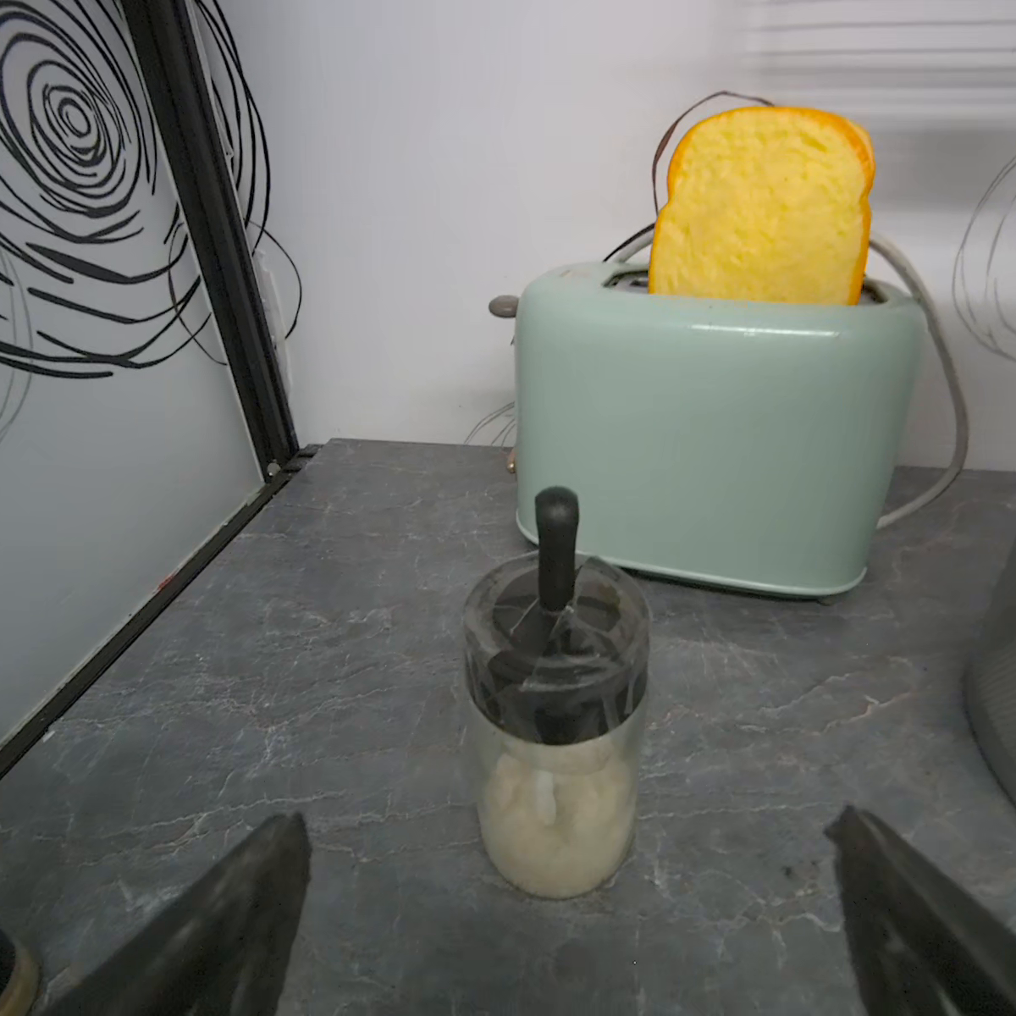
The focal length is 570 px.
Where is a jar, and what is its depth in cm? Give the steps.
Position in the image: (557, 619)
Edge pixels: (465, 693), (645, 693)
Size in the image = 645 - 465 = 180 px
Physical size ≈ 5.7 cm
Depth = focal length * physical size / size in the image = 570 * 5.7 / 180 = 18.1 cm
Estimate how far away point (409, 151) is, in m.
0.46
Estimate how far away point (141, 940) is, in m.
0.06
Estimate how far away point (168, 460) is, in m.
0.44
